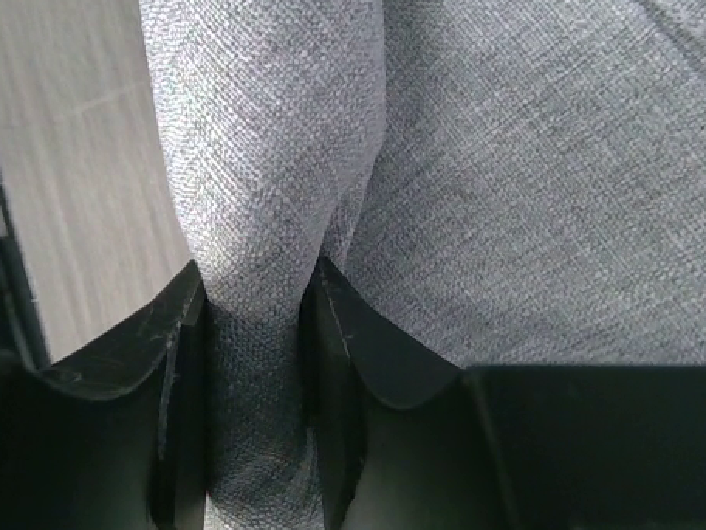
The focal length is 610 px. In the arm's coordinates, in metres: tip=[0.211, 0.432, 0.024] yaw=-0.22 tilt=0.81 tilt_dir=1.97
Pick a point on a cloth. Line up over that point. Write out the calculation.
Cloth: pixel (445, 68)
Spot straight below the gripper: (285, 260)
Error right in the picture ≈ 0.038 m
Error up in the picture ≈ 0.050 m
Picture right, in the arm's axes = (cos(yaw), sin(yaw)) = (cos(-0.22), sin(-0.22)) = (0.976, -0.218)
Picture up, in the arm's axes = (-sin(yaw), cos(yaw)) = (0.218, 0.976)
Move = error right · picture right + error up · picture up = 0.038 · (0.976, -0.218) + 0.050 · (0.218, 0.976) = (0.048, 0.041) m
Target = tip + move = (0.211, 0.432) + (0.048, 0.041) = (0.259, 0.473) m
Distance to move = √(0.048² + 0.041²) = 0.063 m
Lined up already (within 0.02 m)? 0.063 ≥ 0.02, so no
